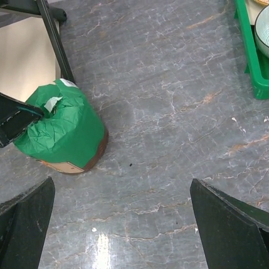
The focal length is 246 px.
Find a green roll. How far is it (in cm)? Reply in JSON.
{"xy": [60, 132], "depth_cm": 32.7}
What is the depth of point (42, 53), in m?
0.527
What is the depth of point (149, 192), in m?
0.390
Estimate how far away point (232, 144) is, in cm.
38.4
